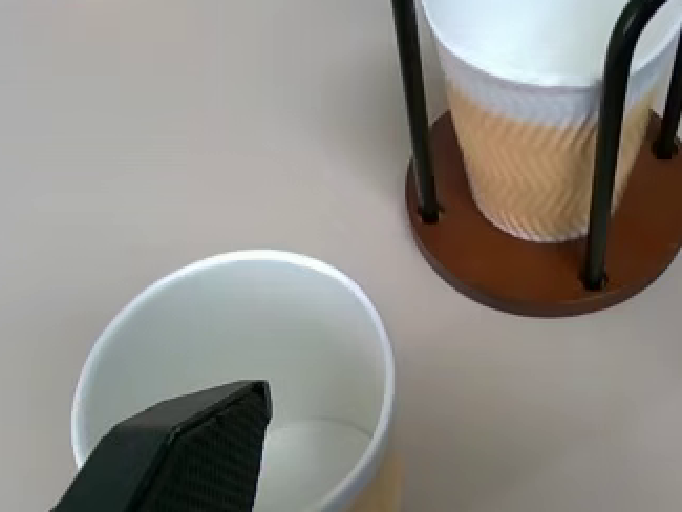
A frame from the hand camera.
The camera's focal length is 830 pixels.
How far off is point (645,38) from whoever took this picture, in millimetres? 207 millimetres
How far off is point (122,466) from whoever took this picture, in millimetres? 77 millimetres
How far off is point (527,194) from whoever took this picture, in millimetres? 261 millimetres
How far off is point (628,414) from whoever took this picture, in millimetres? 255 millimetres
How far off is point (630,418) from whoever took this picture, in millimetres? 254 millimetres
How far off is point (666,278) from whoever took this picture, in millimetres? 278 millimetres
